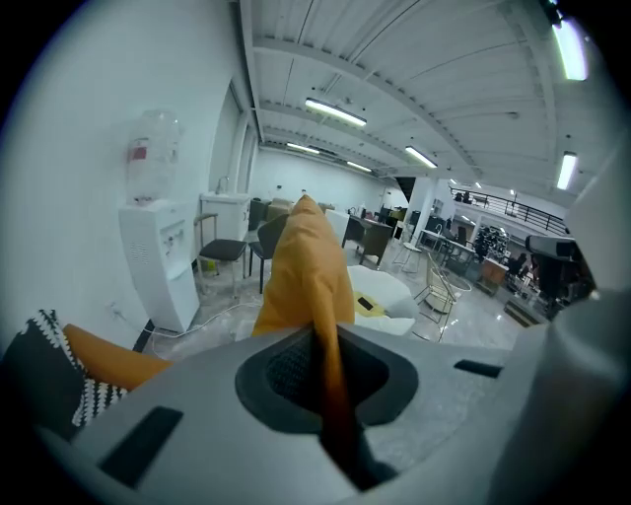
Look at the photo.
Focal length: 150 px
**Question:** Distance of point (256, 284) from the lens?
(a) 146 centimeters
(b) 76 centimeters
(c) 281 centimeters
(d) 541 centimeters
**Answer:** (a)

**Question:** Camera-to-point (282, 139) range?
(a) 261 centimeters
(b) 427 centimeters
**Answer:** (b)

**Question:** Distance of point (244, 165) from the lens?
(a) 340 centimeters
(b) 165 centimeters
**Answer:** (a)

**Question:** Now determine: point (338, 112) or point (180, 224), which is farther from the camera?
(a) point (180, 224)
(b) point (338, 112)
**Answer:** (b)

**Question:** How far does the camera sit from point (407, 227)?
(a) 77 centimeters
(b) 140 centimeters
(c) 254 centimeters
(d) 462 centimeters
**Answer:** (d)

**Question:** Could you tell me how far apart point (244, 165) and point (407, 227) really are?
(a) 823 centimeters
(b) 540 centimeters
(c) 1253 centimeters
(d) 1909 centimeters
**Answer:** (b)

